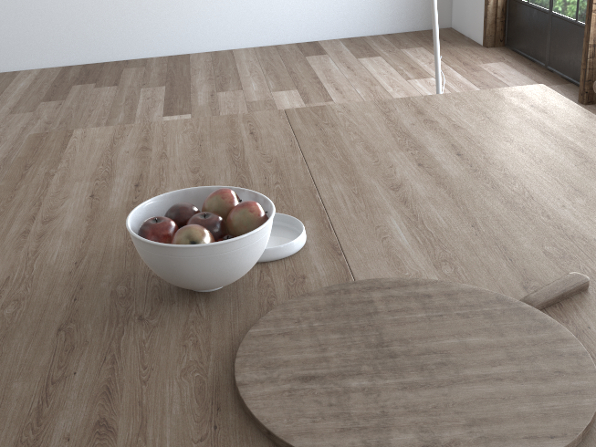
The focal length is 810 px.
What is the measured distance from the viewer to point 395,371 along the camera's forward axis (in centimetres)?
139

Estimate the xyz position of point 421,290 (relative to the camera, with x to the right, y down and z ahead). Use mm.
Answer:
(241, 133, 1645)

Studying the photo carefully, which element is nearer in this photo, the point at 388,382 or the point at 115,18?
the point at 388,382

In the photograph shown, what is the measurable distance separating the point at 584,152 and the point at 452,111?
21.2 inches

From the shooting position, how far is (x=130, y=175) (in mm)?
2390

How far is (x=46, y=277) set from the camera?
5.91ft

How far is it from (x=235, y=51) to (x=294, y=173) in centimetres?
537

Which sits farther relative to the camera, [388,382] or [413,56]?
[413,56]

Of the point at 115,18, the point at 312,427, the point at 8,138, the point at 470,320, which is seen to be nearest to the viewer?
the point at 312,427

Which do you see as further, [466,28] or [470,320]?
[466,28]

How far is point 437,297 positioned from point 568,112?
4.38 feet

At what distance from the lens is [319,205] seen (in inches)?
83.1

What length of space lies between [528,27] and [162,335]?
5.51 m

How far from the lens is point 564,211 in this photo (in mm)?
2009

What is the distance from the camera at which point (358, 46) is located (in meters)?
7.27

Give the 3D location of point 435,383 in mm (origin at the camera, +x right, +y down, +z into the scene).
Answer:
(223, 261, 1360)

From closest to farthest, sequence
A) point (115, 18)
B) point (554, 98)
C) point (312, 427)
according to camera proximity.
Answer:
point (312, 427) → point (554, 98) → point (115, 18)

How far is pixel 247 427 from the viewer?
4.26 feet

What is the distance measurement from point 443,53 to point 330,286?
18.0 feet

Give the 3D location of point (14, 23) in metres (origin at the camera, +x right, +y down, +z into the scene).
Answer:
(-2.62, -1.86, 7.18)

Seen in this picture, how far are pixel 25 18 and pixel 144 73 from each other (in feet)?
4.44

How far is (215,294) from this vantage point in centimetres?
170

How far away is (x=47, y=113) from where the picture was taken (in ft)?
19.4
